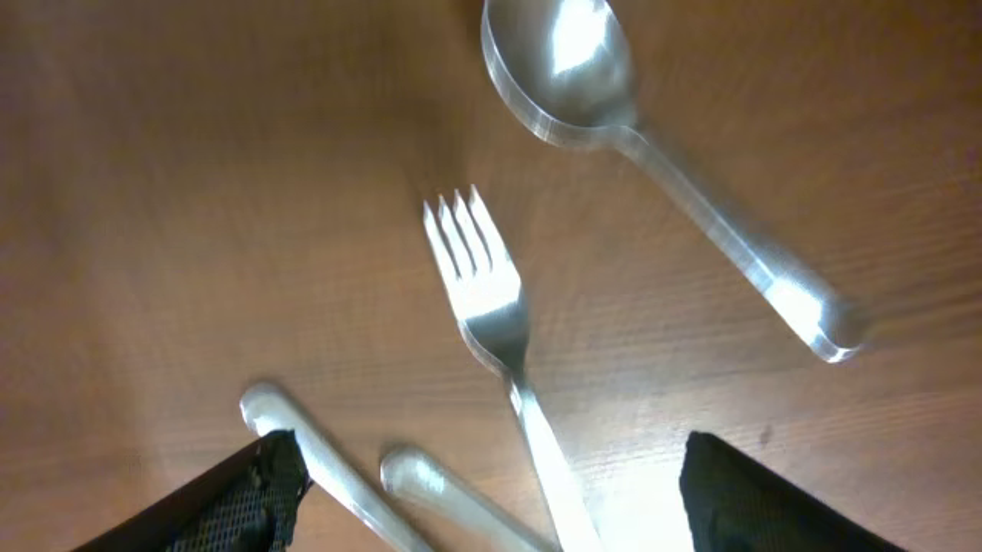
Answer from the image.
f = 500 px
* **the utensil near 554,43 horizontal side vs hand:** right
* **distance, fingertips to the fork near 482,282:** 100 millimetres
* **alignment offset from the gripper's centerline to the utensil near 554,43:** 24 millimetres to the right, 73 millimetres up
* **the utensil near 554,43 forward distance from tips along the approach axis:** 125 millimetres
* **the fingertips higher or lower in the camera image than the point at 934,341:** lower
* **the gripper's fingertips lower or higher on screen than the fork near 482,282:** lower
